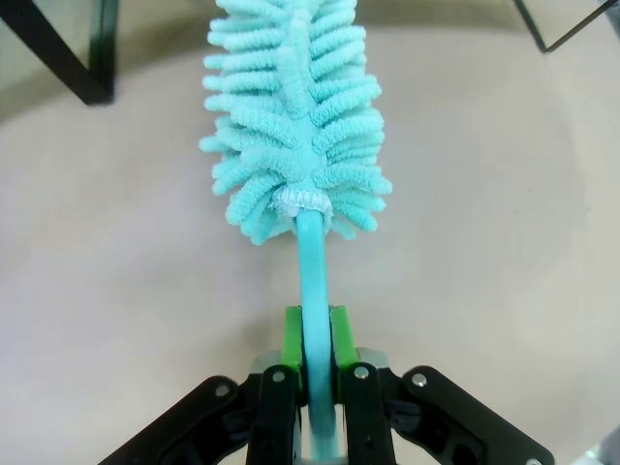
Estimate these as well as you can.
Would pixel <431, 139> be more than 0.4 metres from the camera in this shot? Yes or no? No
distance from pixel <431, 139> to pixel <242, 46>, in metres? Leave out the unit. 0.162
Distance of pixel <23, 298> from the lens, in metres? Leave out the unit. 0.199
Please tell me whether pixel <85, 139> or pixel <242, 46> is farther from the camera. pixel <85, 139>
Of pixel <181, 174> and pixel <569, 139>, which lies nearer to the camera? pixel <181, 174>
